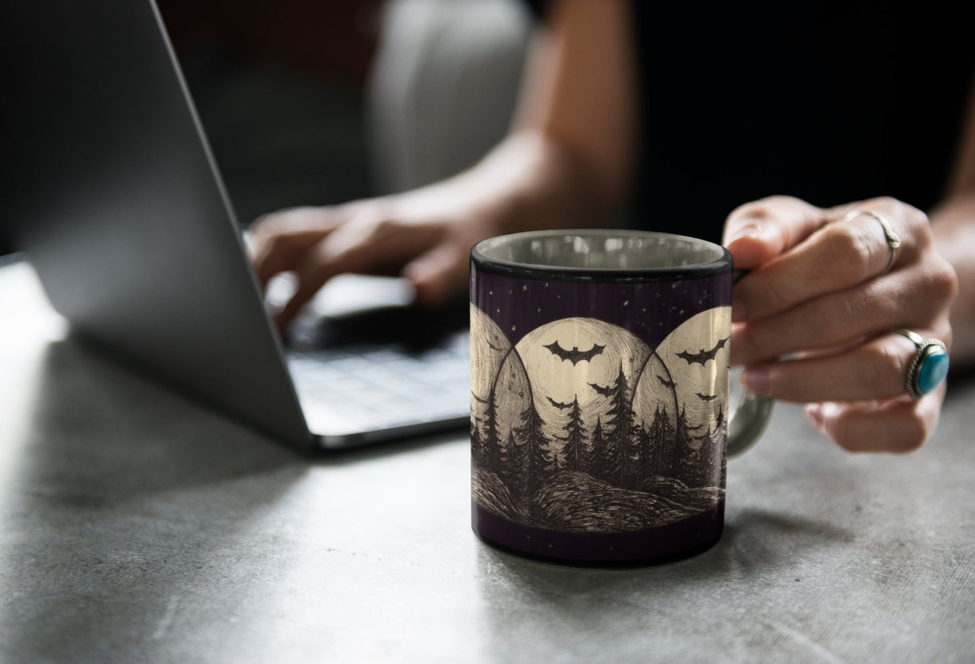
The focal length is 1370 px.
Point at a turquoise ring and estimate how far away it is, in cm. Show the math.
Pixel: (926, 365)
Opposite edges: (920, 398), (926, 339)
Apparent span = sqrt((926 - 920)^2 + (398 - 339)^2) = 59 px
Actual span ≈ 2.1 cm
Depth = focal length * actual span / apparent span = 1370 * 2.1 / 59 = 48.8 cm
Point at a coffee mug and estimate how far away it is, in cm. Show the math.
Pixel: (602, 396)
Opposite edges: (597, 229), (608, 563)
Apparent span = sqrt((608 - 597)^2 + (563 - 229)^2) = 334 px
Actual span ≈ 10.2 cm
Depth = focal length * actual span / apparent span = 1370 * 10.2 / 334 = 41.8 cm
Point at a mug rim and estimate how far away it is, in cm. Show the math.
Pixel: (597, 271)
Opposite edges: (470, 258), (731, 261)
Apparent span = sqrt((731 - 470)^2 + (261 - 258)^2) = 261 px
Actual span ≈ 7.8 cm
Depth = focal length * actual span / apparent span = 1370 * 7.8 / 261 = 40.9 cm
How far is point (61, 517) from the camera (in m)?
0.47
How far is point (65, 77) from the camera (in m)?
0.50
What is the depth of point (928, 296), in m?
0.50
